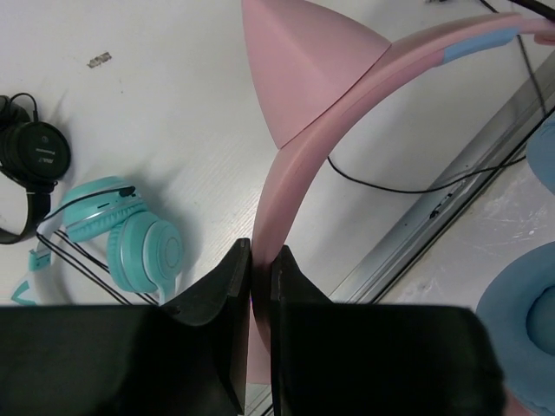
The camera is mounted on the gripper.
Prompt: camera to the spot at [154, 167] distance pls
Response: 39.9 cm

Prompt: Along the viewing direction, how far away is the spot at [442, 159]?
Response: 35.9 cm

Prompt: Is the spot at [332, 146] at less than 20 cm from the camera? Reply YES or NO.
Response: YES

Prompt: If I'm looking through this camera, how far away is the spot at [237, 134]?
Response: 38.4 cm

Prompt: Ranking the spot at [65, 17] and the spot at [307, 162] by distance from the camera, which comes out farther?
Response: the spot at [65, 17]

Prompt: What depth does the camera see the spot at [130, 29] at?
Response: 39.0 cm

